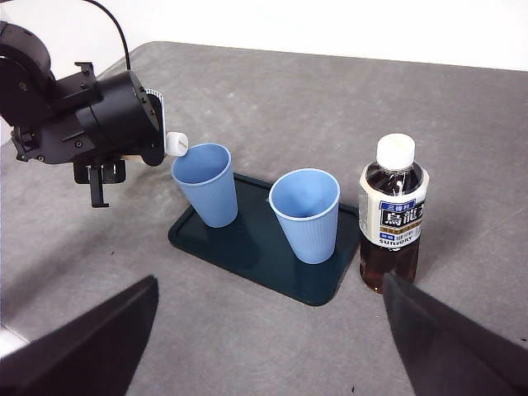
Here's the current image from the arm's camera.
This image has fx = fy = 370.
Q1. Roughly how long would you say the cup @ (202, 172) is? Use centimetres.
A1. I'd put the cup @ (202, 172) at 12.1 centimetres.

